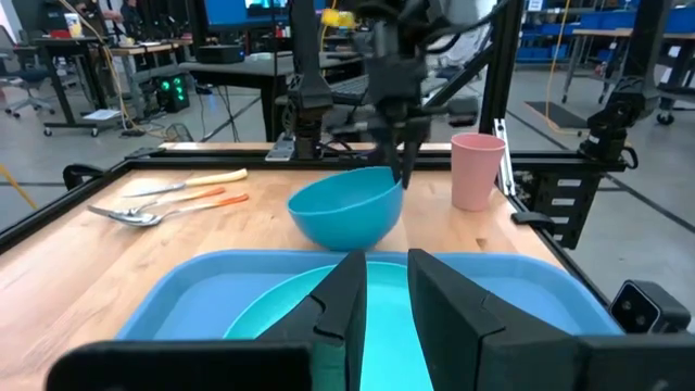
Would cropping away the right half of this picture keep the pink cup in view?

no

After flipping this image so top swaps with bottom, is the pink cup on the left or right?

right

